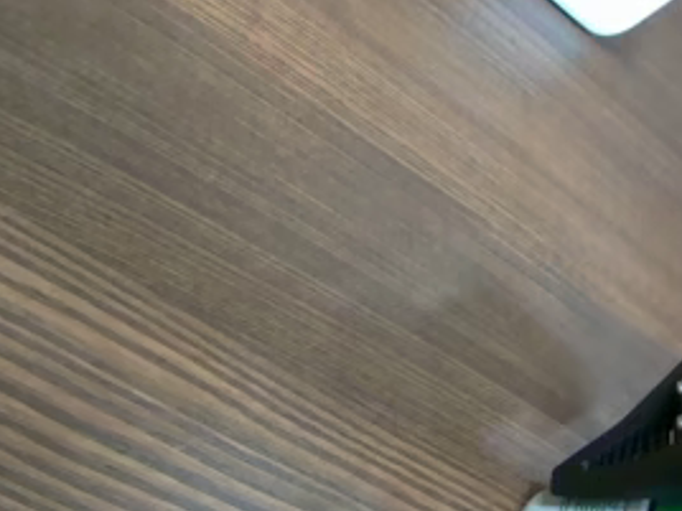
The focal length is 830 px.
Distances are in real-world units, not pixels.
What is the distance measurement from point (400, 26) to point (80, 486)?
0.281 m

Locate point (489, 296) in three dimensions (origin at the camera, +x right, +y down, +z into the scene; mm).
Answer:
(66, 19, 395)

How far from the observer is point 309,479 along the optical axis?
0.290 m

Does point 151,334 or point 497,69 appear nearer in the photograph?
point 151,334

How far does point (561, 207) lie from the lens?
0.460 meters

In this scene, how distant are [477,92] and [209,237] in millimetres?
204

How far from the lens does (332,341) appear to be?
1.048 ft

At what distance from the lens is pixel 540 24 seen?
517 millimetres

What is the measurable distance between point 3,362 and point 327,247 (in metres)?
0.143

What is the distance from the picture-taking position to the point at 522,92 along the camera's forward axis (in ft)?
1.556

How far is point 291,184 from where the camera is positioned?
0.332 m

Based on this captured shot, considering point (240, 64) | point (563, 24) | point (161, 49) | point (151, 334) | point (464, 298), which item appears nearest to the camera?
point (151, 334)

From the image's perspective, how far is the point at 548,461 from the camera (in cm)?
38.3

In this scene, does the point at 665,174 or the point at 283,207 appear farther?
the point at 665,174

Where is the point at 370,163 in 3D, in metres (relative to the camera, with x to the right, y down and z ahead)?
(0.011, -0.040, 0.369)

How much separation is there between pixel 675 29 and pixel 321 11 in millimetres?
362

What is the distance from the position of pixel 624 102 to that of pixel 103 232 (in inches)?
15.34

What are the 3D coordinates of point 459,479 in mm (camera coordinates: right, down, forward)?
(46, 90, 342)

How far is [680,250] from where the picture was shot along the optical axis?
535 mm

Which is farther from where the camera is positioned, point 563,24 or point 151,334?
point 563,24

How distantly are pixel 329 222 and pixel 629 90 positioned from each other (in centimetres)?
30.3

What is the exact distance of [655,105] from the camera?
22.81 inches

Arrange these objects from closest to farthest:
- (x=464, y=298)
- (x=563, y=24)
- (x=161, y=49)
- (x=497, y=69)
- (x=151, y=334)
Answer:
(x=151, y=334) → (x=161, y=49) → (x=464, y=298) → (x=497, y=69) → (x=563, y=24)
